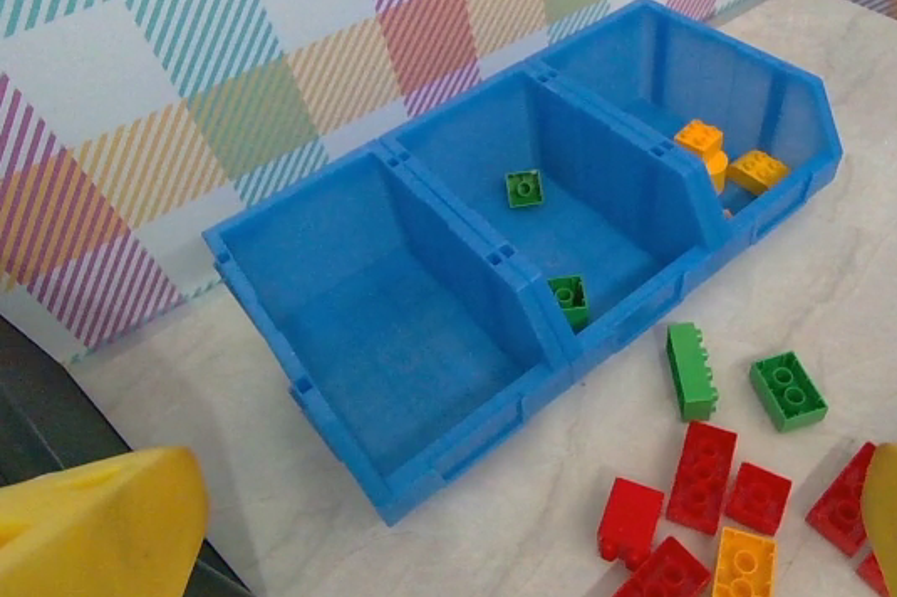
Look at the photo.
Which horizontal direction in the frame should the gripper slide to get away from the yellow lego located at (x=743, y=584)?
left
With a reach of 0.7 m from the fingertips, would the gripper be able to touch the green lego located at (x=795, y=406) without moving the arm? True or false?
True
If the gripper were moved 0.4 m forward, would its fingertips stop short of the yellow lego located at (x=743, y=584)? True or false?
False
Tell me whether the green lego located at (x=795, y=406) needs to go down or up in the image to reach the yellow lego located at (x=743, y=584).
down
